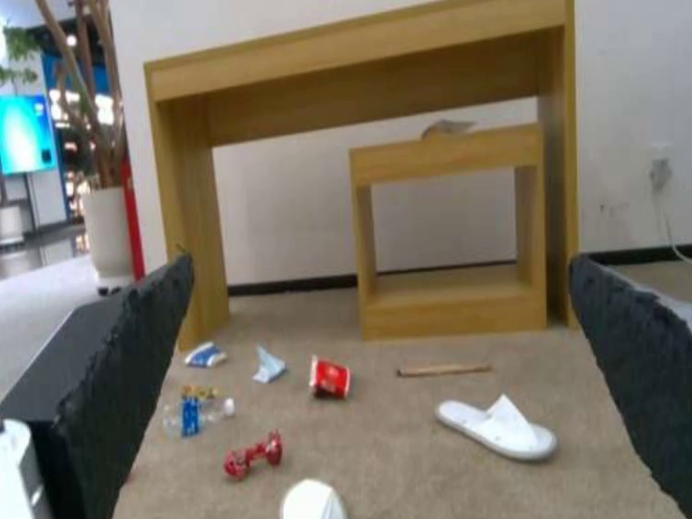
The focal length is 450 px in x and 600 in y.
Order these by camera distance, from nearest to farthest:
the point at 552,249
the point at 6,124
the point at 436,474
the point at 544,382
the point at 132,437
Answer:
the point at 132,437
the point at 436,474
the point at 544,382
the point at 552,249
the point at 6,124

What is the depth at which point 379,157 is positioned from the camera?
4.668 ft

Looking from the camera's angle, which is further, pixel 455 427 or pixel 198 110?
pixel 198 110

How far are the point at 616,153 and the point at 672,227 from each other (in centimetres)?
33.0

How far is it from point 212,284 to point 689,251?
199.4 centimetres

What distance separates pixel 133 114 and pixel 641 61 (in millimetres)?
2313

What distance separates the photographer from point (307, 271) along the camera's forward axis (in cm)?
218.2

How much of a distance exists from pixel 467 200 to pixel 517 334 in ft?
2.387

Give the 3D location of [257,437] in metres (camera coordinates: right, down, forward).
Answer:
(-0.209, 0.314, 1.040)

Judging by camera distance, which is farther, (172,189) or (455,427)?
(172,189)

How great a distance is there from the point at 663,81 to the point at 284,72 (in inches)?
60.22

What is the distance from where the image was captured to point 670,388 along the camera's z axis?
91 mm

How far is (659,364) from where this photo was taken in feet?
0.304

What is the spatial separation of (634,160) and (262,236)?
5.466 ft

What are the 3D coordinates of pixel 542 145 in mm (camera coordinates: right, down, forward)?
(575, -251, 1317)

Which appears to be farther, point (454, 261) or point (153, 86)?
point (454, 261)

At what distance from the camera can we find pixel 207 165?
1866 millimetres

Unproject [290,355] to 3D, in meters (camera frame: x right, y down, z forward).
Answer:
(-0.183, 0.238, 1.473)

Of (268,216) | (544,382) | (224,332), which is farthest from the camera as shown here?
(268,216)

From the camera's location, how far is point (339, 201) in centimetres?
212.5

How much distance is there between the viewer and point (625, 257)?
6.272ft

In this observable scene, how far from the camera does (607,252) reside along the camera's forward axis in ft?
6.329

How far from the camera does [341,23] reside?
4.620ft
